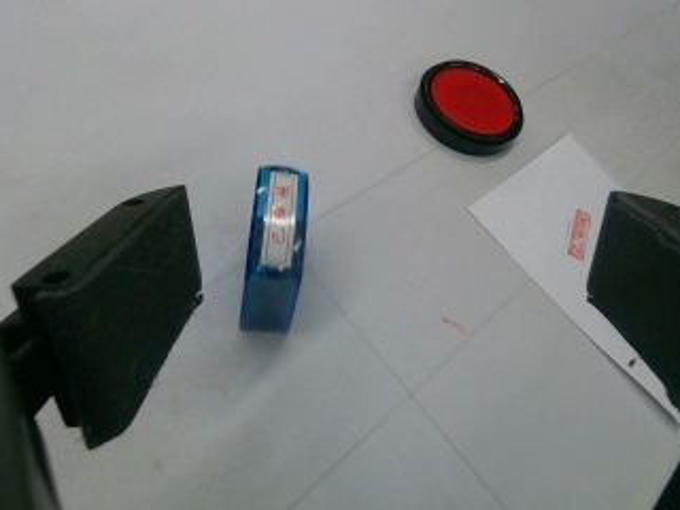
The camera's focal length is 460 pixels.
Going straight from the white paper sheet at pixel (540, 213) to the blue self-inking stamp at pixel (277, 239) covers 0.170 metres.
